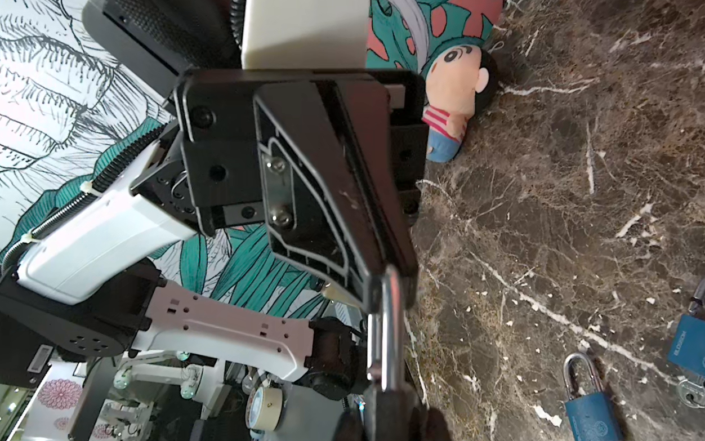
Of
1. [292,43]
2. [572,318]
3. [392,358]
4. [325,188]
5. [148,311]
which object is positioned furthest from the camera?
[148,311]

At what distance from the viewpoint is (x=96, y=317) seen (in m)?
0.388

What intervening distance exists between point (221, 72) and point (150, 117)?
603mm

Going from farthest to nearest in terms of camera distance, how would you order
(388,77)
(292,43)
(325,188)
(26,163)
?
(26,163), (388,77), (292,43), (325,188)

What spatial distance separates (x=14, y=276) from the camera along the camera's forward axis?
347mm

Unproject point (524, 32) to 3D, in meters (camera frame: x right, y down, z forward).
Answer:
(0.267, -0.272, 0.557)

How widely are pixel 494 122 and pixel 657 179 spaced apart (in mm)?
266

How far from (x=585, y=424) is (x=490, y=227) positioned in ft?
0.794

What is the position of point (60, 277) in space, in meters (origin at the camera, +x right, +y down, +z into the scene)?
(-0.243, 0.044, 0.342)

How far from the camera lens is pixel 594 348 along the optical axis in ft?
1.057

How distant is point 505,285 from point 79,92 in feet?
2.236

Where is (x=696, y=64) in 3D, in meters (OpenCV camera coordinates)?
(0.316, -0.134, 0.317)

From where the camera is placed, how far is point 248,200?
16.2cm

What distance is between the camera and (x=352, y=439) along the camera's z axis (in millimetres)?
78

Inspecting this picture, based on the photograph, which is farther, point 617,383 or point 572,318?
point 572,318

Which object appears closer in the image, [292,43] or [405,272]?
[405,272]

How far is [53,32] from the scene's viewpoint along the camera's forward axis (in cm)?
58.3

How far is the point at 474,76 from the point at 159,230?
445mm

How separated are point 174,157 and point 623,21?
481 millimetres

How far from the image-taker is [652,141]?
331 mm

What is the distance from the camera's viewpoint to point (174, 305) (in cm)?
43.9

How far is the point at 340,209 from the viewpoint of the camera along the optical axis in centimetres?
10.3
